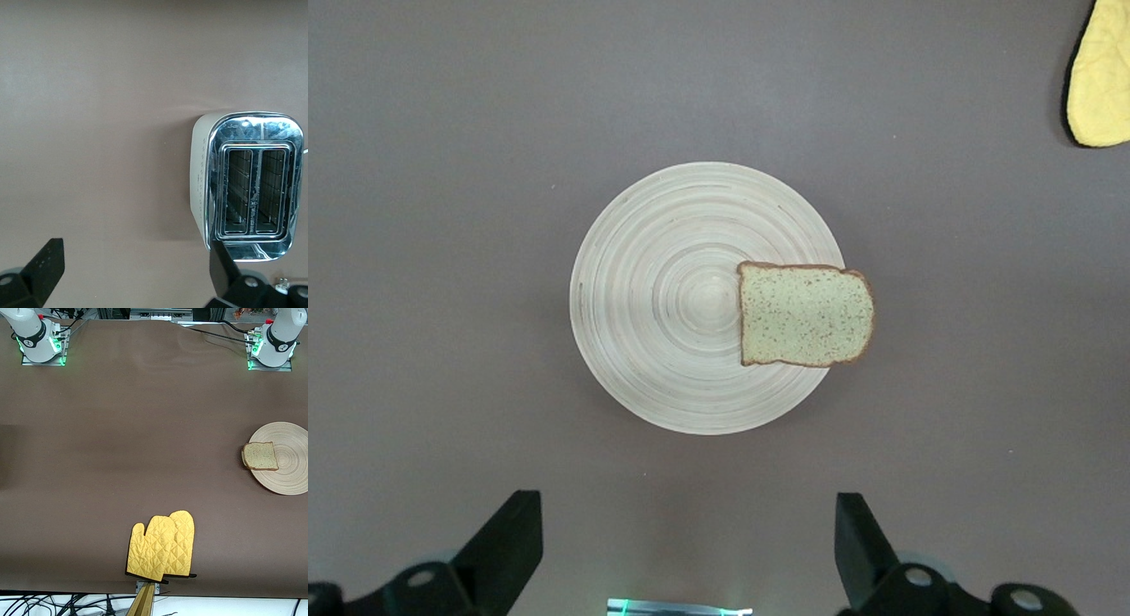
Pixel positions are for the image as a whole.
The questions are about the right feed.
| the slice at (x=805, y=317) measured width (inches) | 5.5 |
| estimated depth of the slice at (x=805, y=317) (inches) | 20.8 |
